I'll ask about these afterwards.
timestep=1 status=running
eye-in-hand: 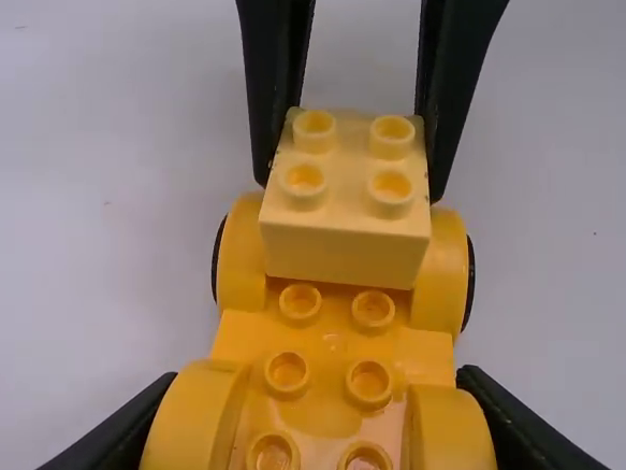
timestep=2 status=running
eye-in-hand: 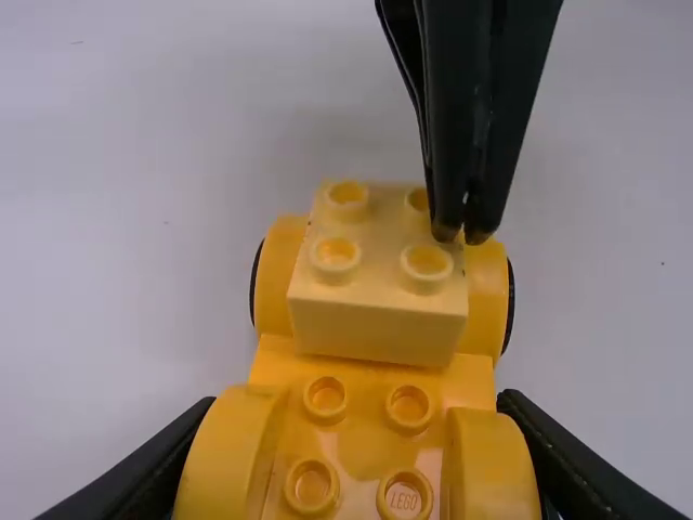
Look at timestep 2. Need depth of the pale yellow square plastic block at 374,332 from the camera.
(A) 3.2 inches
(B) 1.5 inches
A

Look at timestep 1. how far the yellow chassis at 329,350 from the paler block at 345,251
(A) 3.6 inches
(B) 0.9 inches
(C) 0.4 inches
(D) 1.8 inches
B

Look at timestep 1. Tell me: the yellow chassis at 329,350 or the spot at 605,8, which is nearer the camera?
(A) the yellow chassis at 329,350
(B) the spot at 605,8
A

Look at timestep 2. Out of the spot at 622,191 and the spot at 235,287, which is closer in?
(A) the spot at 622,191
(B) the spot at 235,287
B

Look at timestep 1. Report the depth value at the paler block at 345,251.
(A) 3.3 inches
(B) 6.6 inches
A

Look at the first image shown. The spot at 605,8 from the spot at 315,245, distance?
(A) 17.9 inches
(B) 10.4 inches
B

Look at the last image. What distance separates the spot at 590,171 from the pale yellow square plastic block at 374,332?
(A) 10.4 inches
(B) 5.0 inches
B

